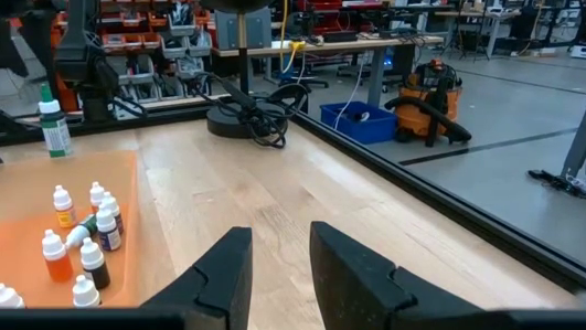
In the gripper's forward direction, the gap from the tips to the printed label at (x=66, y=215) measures 25 cm.
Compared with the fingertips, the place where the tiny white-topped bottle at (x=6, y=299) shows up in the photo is lower.
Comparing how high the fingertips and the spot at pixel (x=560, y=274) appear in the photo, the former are higher.
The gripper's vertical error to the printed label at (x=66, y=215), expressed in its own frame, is 12 cm down.
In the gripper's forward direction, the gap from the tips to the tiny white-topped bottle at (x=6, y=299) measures 10 cm.
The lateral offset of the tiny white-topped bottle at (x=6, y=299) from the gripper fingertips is 18 cm left.
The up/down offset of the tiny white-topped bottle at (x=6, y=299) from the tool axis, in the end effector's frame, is 11 cm down.
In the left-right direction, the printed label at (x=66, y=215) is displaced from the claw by 21 cm left.
